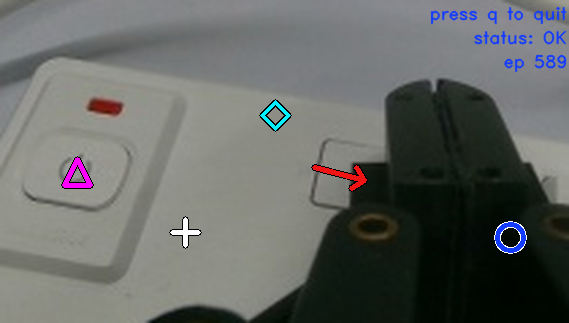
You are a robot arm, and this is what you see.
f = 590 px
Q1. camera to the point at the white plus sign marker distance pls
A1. 11.3 centimetres

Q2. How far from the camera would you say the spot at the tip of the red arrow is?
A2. 9.8 centimetres

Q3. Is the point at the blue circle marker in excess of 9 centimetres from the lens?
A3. No

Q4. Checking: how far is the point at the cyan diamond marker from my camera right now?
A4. 12.2 centimetres

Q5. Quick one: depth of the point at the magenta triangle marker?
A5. 11.6 centimetres

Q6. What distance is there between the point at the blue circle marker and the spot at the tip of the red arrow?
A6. 3.0 centimetres

